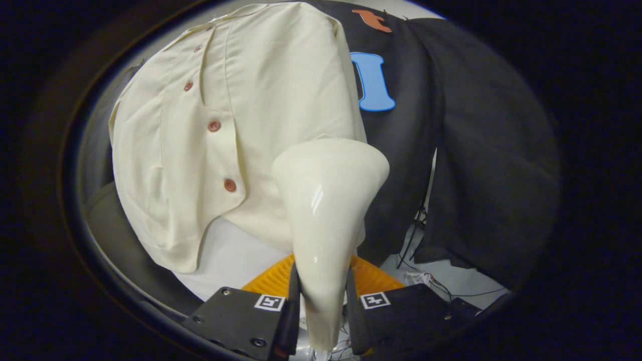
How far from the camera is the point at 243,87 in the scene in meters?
0.121

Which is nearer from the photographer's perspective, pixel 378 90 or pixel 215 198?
pixel 215 198

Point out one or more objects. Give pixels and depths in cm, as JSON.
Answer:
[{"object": "garment steamer", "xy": [326, 210], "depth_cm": 10.7}, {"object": "cream shirt", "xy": [241, 125], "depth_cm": 13.6}]

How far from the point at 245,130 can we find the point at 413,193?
0.746 metres

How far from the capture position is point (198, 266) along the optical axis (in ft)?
0.508

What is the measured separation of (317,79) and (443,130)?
0.706m

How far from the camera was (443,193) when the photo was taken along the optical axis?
699 millimetres

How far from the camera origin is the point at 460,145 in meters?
0.521

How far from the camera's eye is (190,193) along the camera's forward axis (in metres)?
0.133

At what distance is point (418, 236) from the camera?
0.938m

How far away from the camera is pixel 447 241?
792 millimetres

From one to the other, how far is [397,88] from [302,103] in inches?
21.35

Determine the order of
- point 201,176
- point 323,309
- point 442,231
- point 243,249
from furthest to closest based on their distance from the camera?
point 442,231, point 243,249, point 201,176, point 323,309

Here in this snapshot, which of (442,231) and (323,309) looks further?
(442,231)

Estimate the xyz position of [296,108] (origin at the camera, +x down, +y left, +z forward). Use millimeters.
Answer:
(-88, 27, 142)

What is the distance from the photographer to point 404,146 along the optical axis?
21.63 inches

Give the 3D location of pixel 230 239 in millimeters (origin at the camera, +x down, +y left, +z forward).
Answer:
(74, 116, 170)

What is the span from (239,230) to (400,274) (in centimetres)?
106.5
